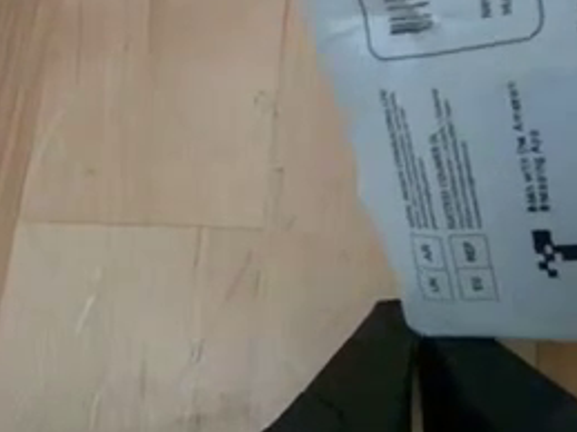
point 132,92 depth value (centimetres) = 14.9
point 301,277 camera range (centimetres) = 13.2
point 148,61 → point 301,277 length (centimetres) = 5.6
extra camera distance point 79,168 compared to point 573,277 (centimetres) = 5.8
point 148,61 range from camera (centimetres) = 15.1
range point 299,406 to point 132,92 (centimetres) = 9.4
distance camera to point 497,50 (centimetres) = 7.9
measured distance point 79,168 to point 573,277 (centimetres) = 9.7
